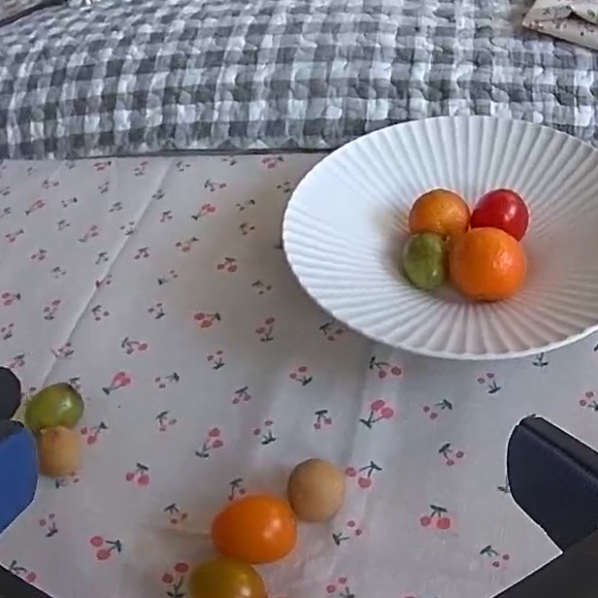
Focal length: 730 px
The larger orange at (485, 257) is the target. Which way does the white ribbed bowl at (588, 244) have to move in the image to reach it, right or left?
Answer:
Left.
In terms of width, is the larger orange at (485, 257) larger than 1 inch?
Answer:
Yes.
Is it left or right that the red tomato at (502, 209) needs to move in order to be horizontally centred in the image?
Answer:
Left.
